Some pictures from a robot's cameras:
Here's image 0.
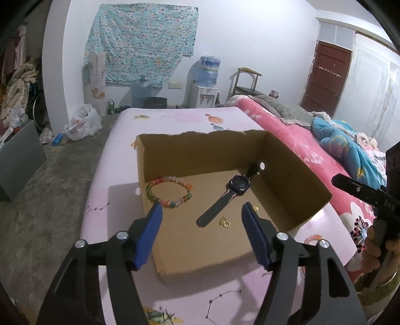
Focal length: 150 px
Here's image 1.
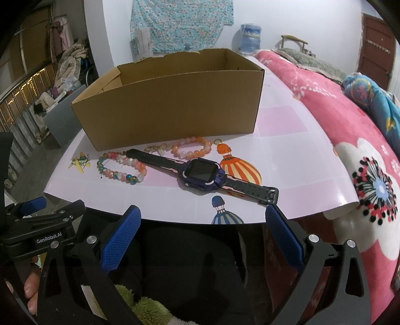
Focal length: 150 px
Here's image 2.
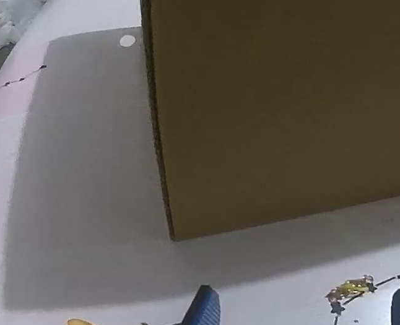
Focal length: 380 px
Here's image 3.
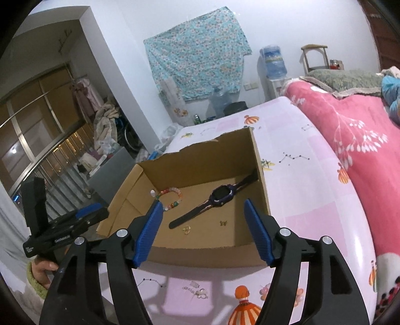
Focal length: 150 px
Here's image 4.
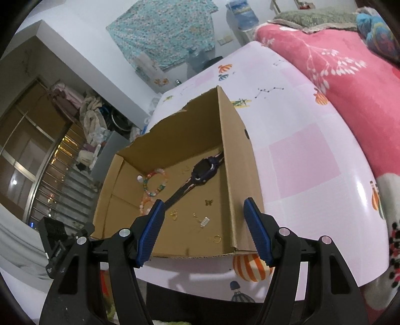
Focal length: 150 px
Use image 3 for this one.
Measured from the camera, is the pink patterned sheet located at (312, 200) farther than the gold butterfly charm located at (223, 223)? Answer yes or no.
No
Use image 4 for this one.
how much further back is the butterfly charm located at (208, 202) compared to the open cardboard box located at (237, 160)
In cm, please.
9.8 centimeters
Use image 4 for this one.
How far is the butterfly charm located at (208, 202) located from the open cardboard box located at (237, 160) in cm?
12.3 centimeters
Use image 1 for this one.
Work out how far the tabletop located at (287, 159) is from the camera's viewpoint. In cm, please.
20.8 centimeters
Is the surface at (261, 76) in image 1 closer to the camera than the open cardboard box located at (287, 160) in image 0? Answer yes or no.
Yes
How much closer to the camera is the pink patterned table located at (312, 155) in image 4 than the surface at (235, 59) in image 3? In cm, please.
134.4 centimeters
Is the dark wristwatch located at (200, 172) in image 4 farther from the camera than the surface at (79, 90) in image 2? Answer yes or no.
Yes
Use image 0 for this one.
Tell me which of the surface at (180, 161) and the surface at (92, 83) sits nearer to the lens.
The surface at (180, 161)
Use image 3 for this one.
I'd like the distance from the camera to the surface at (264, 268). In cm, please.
17.7 centimeters
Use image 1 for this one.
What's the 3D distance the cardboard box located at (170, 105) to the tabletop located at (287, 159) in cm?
19.3 centimeters
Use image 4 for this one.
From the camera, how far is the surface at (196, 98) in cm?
22.8 centimeters
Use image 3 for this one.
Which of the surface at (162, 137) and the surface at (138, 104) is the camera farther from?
The surface at (162, 137)
